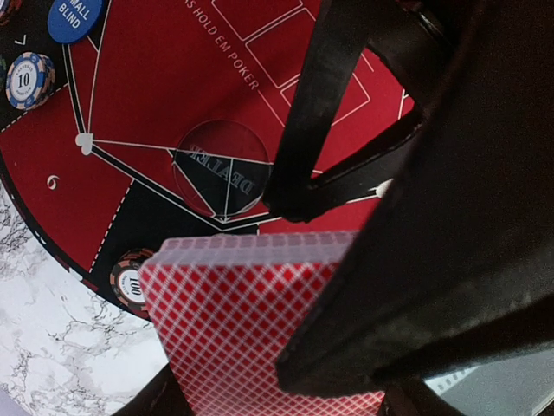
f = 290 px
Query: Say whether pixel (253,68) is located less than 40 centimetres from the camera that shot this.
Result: Yes.
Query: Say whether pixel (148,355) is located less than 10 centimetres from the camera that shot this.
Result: No.
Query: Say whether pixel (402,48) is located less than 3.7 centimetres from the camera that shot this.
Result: No.
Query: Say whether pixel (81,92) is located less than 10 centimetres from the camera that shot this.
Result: No.
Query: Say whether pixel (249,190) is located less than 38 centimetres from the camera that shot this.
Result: Yes.
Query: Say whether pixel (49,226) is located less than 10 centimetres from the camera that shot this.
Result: No.
